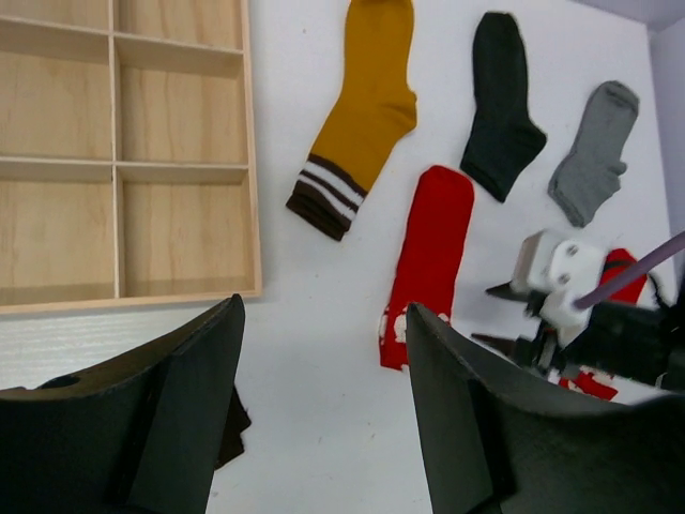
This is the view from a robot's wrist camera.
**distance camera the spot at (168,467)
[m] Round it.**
0.09 m

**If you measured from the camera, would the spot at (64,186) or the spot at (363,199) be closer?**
the spot at (64,186)

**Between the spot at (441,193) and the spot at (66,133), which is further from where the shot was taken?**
the spot at (441,193)

